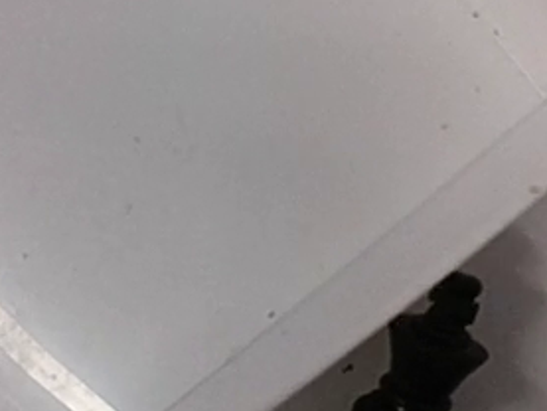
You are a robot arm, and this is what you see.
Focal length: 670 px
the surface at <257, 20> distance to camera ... 88 mm
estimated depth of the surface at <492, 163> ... 85 mm
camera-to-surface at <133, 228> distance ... 94 mm
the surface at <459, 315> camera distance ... 85 mm
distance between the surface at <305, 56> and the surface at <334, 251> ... 26 mm
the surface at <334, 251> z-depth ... 90 mm
